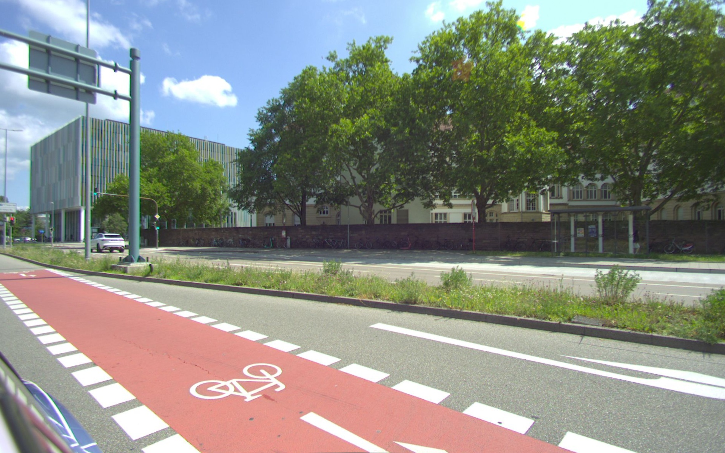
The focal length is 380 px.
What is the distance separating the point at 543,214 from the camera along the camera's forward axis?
2150 inches

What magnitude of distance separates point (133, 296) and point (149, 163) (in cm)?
5312

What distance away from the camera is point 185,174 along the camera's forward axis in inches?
2024

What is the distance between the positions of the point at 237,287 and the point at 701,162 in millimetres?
30724

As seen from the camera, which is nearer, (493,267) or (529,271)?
(529,271)

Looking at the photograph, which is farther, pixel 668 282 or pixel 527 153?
pixel 527 153

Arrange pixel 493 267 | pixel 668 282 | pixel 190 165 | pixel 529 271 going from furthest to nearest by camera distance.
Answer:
pixel 190 165 → pixel 493 267 → pixel 529 271 → pixel 668 282

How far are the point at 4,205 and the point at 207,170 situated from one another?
22.5m

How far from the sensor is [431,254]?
27.1m

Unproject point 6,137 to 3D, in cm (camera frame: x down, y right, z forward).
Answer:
(-879, -3606, 3879)

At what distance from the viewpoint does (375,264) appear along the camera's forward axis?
71.3 feet

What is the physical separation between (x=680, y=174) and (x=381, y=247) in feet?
73.7

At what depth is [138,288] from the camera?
9.66m

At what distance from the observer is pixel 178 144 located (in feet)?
175

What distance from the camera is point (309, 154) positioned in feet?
99.2

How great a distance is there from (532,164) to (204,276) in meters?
20.6

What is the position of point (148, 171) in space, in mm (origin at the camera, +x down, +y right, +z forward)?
(-6776, -27033, 48887)

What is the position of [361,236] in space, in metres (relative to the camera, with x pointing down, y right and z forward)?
(1.04, 0.41, 34.42)

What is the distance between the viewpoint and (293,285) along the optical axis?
332 inches

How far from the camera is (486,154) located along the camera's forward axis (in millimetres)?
30277

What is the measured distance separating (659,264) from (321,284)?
15623mm

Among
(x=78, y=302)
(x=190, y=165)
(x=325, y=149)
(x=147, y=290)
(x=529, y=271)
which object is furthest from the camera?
(x=190, y=165)

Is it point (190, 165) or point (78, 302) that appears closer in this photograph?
point (78, 302)
